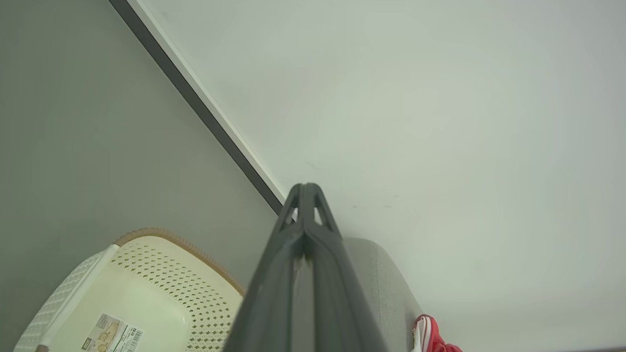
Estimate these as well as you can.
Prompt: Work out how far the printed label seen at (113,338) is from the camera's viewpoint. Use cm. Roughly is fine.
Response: Depth: 39 cm.

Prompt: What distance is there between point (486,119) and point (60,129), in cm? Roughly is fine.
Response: My estimate is 86 cm.

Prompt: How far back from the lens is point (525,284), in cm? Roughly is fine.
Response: The depth is 94 cm.

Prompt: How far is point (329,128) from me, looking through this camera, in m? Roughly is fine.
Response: 0.67 m or so.

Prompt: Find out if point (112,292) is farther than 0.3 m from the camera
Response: Yep.

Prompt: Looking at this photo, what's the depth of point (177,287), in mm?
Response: 449 mm, roughly.

